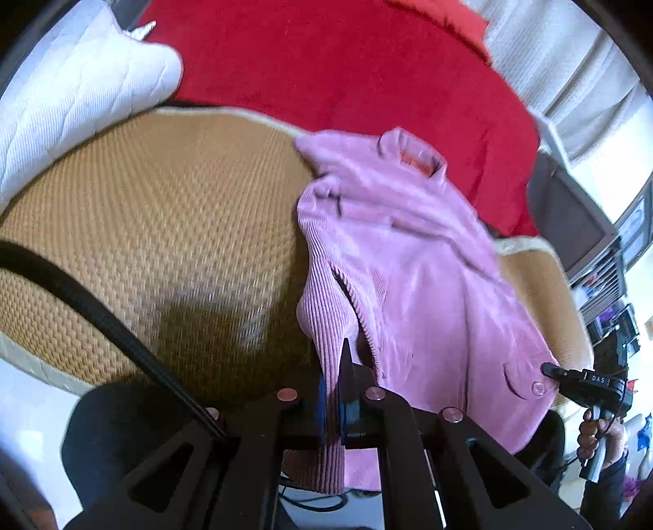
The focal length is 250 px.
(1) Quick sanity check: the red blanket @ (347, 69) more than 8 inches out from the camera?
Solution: yes
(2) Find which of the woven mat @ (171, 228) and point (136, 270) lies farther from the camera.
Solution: woven mat @ (171, 228)
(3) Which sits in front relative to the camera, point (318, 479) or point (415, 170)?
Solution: point (318, 479)
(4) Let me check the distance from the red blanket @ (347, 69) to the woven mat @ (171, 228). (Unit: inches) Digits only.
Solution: 19.7
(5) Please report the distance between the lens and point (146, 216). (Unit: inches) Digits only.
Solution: 7.3
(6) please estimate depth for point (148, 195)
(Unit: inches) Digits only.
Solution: 7.8
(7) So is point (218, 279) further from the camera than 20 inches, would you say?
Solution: no
